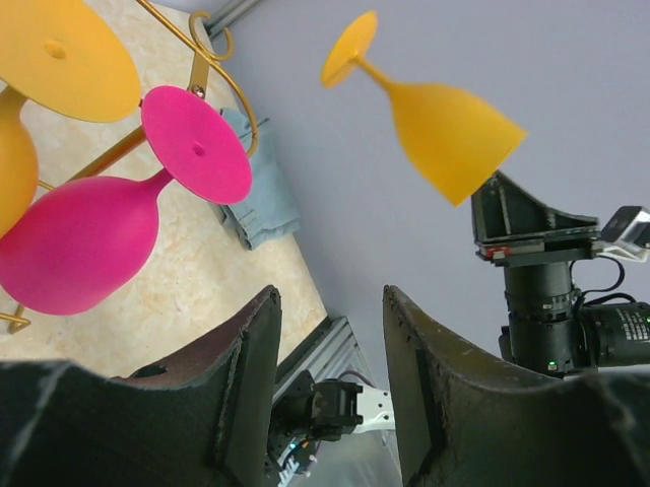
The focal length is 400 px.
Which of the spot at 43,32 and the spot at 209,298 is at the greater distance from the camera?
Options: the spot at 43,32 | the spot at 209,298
the spot at 209,298
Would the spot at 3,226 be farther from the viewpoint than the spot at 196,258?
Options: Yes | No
No
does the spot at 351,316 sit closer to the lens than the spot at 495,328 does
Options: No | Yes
No
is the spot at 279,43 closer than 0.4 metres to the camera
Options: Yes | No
No
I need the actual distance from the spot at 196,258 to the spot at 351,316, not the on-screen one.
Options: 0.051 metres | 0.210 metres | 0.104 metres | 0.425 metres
0.425 metres
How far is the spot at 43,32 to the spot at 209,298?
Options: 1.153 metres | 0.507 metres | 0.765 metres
0.507 metres
